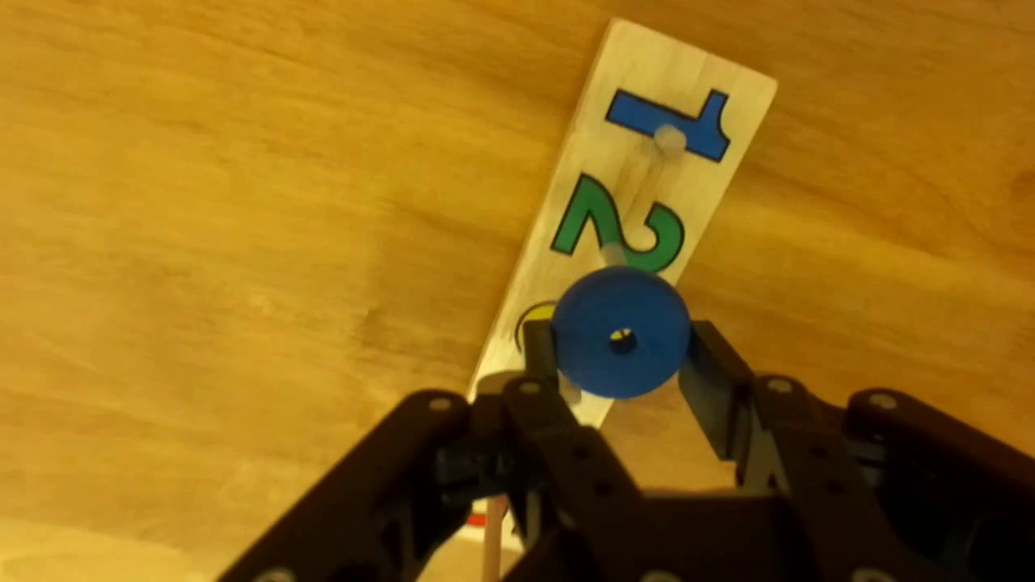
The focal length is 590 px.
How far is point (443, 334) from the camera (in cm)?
22.8
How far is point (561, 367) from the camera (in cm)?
16.0
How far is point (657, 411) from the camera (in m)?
0.243
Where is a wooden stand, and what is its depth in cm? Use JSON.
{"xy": [648, 61], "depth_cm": 17.9}
